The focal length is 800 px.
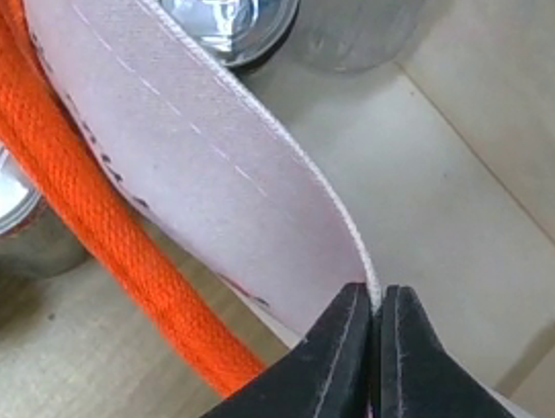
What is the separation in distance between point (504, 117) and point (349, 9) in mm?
119

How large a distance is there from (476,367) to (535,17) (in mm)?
172

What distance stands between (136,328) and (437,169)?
16.0 centimetres

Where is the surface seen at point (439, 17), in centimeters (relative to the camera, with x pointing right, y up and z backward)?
(7.2, 8.5, -34.9)

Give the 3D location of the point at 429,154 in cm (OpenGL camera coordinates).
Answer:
(7.6, 2.7, -39.4)

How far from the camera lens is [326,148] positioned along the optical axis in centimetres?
39.0

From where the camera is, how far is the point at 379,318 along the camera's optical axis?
0.405 ft

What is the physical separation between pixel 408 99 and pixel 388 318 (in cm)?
28.9

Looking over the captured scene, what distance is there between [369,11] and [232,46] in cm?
5.9

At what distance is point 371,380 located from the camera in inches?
4.27

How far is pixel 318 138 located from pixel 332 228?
24.2 centimetres

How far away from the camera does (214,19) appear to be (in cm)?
24.2

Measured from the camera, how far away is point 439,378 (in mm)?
95

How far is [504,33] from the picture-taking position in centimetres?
32.2

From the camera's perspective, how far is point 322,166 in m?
0.389

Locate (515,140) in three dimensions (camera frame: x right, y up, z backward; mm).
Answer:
(111, 32, -363)

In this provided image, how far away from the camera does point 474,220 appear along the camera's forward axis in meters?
0.392

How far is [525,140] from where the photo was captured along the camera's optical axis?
35.7cm
